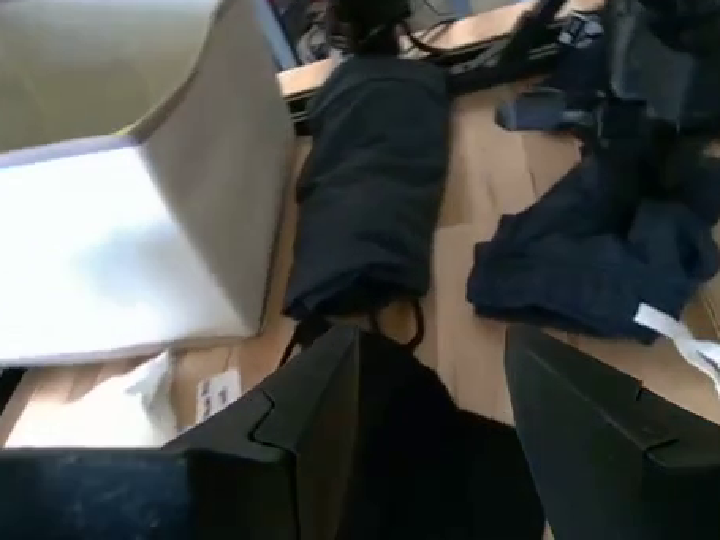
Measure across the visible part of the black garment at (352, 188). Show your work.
Real size ≈ 13.7 cm
Edge pixels: (300, 181), (439, 202)
Size in the image = sqrt((439 - 300)^2 + (202 - 181)^2) = 141 px
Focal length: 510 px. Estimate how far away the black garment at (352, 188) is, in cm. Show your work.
Depth = focal length * real size / size in the image = 510 * 13.7 / 141 = 49.6 cm
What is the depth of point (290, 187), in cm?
56.4
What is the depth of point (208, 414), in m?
0.396
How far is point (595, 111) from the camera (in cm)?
30.8
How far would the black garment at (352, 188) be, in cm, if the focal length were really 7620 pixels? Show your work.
Depth = focal length * real size / size in the image = 7620 * 13.7 / 141 = 740.4 cm
